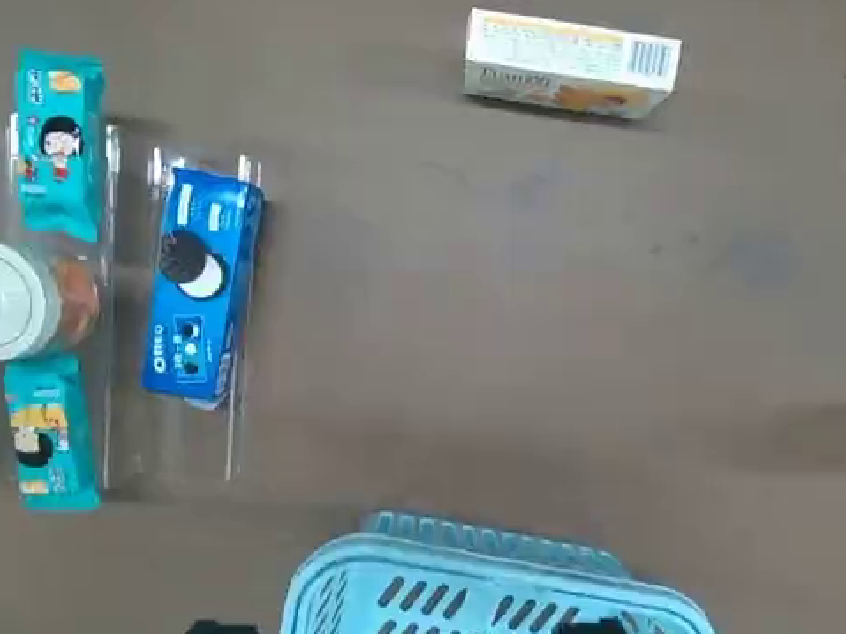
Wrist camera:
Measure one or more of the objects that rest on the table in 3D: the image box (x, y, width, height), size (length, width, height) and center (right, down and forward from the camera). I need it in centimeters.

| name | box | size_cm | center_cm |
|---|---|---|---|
| white cardboard box | [465, 9, 217, 109] | [15.4, 4.4, 9.4] | [11.1, -19.1, 57.0] |

